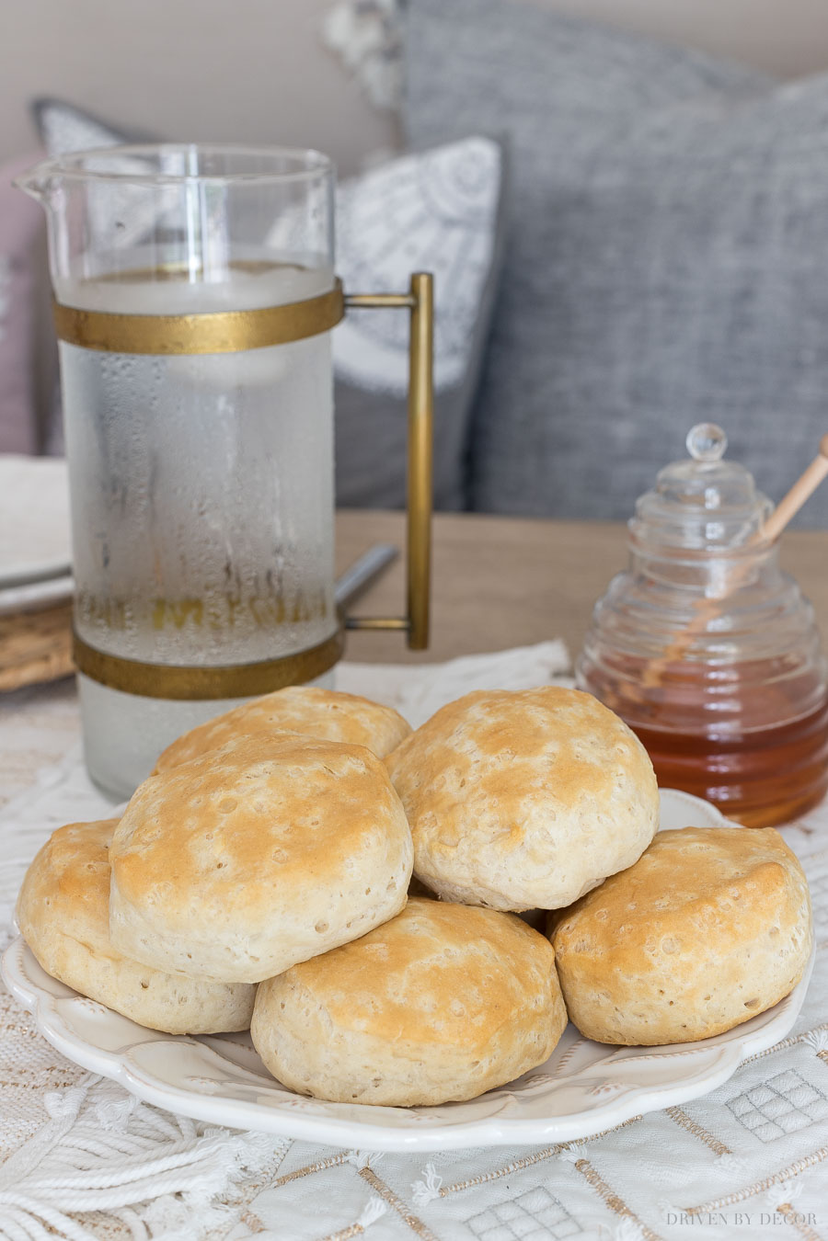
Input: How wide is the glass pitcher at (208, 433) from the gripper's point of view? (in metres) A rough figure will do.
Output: Roughly 0.12m
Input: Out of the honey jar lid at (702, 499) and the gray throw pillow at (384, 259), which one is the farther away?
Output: The gray throw pillow
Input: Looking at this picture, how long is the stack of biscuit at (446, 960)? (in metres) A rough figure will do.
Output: Roughly 0.22m
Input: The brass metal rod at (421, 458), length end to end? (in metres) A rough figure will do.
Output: Roughly 0.14m
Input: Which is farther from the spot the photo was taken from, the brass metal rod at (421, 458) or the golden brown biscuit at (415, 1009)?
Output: The brass metal rod
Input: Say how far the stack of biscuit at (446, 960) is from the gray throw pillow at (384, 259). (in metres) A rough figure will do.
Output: Roughly 0.79m
